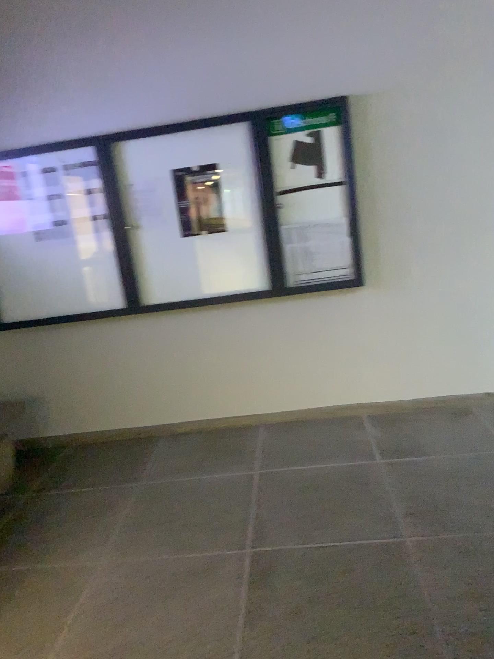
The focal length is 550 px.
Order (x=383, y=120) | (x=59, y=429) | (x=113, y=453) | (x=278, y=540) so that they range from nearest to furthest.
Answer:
(x=278, y=540) < (x=383, y=120) < (x=113, y=453) < (x=59, y=429)

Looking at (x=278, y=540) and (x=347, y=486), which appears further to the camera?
(x=347, y=486)

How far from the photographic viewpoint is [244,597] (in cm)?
210

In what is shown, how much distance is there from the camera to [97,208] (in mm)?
3467

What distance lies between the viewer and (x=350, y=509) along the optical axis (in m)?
2.57

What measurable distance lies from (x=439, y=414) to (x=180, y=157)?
2269 millimetres

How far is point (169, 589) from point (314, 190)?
232 cm

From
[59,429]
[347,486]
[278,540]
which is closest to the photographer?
[278,540]

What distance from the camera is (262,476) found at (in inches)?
118

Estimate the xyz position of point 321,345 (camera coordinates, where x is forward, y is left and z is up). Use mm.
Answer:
(3580, -497, -149)

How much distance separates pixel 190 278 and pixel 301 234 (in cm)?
76

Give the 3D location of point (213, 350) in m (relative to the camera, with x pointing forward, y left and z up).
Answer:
(3.64, 0.22, -0.19)

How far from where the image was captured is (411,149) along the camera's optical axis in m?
3.26

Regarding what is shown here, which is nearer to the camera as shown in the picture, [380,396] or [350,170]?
[350,170]

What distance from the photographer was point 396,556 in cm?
220

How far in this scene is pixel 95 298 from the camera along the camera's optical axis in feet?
11.8

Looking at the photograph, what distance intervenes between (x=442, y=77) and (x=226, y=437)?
8.34 ft

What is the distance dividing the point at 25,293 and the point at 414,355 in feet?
8.52

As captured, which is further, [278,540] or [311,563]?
[278,540]

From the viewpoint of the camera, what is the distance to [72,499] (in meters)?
3.02

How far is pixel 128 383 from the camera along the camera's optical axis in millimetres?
3732

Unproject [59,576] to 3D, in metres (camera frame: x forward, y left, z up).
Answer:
(2.37, 0.81, -1.10)

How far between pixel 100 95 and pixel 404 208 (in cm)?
197
